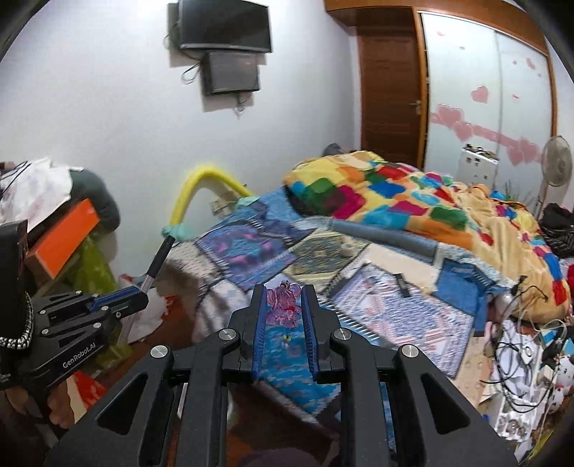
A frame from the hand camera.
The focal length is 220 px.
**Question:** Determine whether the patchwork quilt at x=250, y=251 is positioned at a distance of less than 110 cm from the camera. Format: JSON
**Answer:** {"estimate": true}

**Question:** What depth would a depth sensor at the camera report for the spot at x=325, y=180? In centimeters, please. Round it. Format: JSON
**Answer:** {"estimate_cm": 87}

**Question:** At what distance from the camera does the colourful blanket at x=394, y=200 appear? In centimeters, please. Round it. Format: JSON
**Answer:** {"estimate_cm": 76}

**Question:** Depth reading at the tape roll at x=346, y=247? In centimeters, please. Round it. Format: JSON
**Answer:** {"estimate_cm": 59}

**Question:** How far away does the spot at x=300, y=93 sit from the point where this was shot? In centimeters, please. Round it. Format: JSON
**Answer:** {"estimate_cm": 163}

